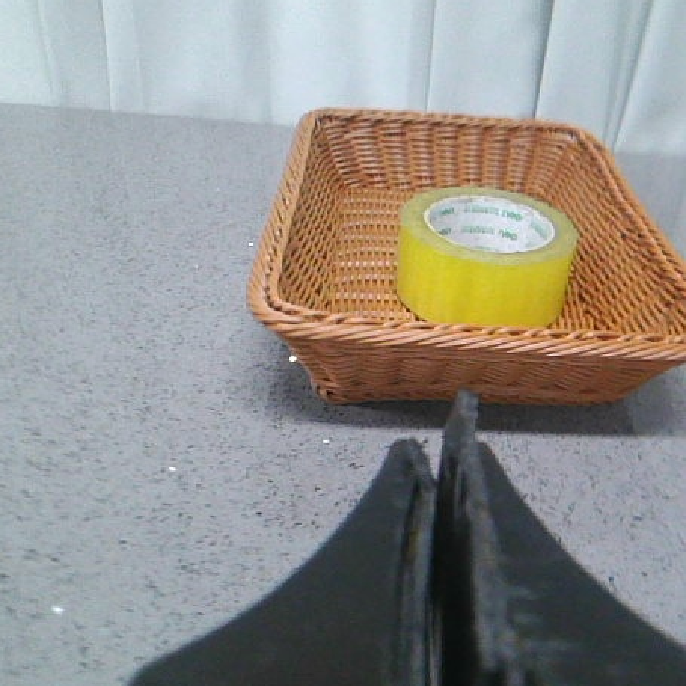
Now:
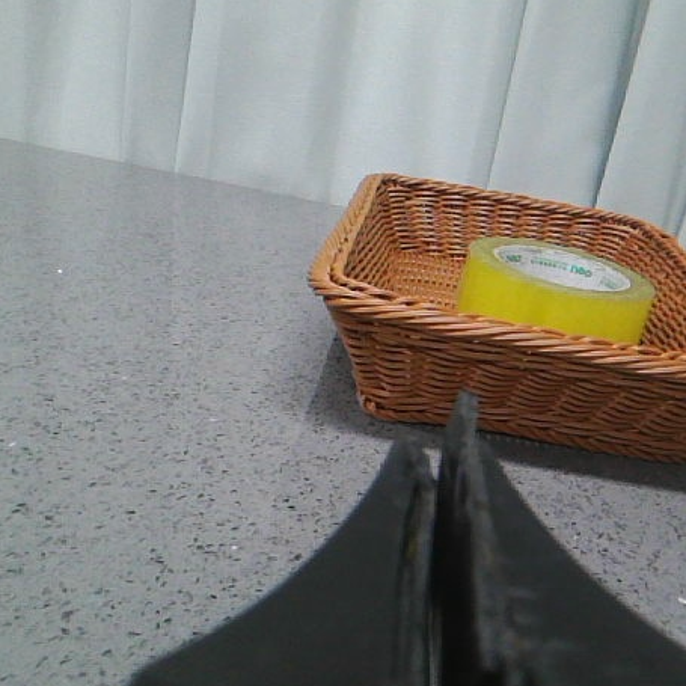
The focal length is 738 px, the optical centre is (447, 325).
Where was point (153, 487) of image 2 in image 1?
[139, 513]
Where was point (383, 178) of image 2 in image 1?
[318, 116]
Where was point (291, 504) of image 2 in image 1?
[258, 510]
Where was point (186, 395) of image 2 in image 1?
[156, 406]
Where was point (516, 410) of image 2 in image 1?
[450, 383]
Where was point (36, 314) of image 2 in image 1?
[7, 333]
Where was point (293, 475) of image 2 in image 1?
[258, 479]
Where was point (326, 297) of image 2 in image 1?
[265, 323]
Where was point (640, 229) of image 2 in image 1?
[576, 138]
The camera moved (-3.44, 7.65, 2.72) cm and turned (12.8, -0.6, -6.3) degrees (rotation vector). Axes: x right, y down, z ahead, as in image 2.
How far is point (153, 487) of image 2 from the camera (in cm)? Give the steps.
In image 1: (139, 513)
Lens distortion: small
Without the rotation = (139, 513) rotated by (-12.8, 0.6, 6.3) degrees = (94, 662)
Disparity in y = 662 - 487 = 175 px
Pixels from centre = 662 - 325 = 337 px
Depth = (focal length * move down - pixels from centre * move ahead) / disparity = (738 * 7.65 - 337 * 2.72) / 175 = (5645.7 - 916.64) / 175 = 4729.06 / 175 = 27.0 cm
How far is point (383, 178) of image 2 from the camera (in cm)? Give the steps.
In image 1: (318, 116)
Lens distortion: small
Without the rotation = (318, 116) rotated by (-12.8, 0.6, 6.3) degrees = (345, 274)
Disparity in y = 274 - 178 = 96 px
Pixels from centre = 274 - 325 = -51 px
Depth = (focal length * move down - pixels from centre * move ahead) / disparity = (738 * 7.65 - (-51) * 2.72) / 96 = (5645.7 - (-138.72)) / 96 = 5784.42 / 96 = 60.3 cm
